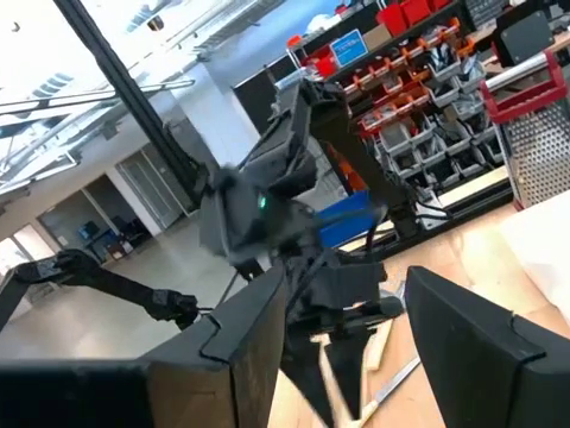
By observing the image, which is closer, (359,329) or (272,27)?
(359,329)

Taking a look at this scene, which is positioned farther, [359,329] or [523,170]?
[523,170]

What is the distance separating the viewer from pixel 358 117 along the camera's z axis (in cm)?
242.2

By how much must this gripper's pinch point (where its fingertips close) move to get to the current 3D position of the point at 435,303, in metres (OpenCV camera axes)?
(0.017, 0.001, -0.025)

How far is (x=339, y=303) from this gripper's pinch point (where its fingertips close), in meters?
0.23

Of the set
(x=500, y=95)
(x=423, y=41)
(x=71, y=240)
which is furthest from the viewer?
(x=71, y=240)

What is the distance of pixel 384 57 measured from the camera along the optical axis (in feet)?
7.23

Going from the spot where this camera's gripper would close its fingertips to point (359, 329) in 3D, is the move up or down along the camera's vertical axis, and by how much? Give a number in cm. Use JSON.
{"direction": "down", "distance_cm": 9.1}

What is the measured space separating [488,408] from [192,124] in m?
5.60

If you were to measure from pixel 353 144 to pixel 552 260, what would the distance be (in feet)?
1.18

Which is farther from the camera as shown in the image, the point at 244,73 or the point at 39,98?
the point at 244,73

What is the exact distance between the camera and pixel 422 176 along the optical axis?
2459 mm

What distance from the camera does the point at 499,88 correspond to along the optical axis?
61.2cm

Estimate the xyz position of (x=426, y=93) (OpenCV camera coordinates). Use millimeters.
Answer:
(845, -716, 2228)

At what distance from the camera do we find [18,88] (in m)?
4.16

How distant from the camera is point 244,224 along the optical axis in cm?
32.2

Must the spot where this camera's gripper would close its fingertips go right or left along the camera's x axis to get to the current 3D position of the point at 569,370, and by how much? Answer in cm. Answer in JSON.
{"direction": "right", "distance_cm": 2.0}

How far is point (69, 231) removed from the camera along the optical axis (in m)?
5.45

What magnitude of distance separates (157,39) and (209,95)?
3.041ft

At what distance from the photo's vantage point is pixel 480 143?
7.535 feet

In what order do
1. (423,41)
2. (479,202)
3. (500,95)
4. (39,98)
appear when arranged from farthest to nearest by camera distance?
(39,98), (423,41), (479,202), (500,95)

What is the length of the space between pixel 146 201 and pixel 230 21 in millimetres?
2627

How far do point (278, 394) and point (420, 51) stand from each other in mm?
2075

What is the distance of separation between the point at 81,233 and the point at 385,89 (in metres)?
4.78

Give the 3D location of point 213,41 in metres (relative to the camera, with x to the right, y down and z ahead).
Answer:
(-0.925, -2.243, 5.035)

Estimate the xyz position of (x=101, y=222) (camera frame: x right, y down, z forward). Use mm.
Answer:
(-2545, 126, 5468)

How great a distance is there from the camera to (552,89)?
1.861 ft
